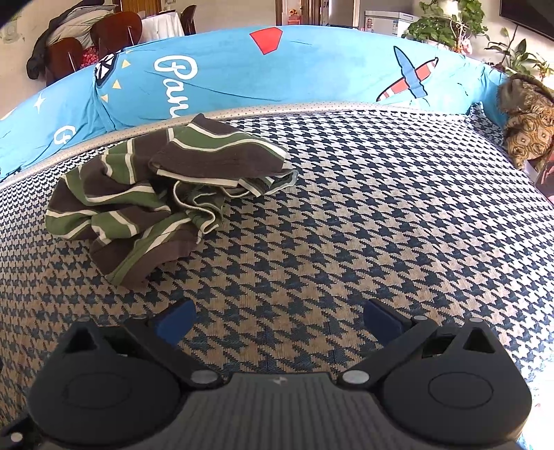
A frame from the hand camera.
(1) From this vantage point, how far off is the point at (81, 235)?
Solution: I'd estimate 8.4 in.
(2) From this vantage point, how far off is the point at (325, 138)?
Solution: I'd estimate 14.2 in.
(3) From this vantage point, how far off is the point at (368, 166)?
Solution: I'd estimate 12.3 in.
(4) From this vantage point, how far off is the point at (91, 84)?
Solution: I'd estimate 13.6 in.
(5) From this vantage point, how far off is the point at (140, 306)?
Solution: I'd estimate 7.7 in.
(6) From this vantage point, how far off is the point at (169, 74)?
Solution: I'd estimate 14.8 in.
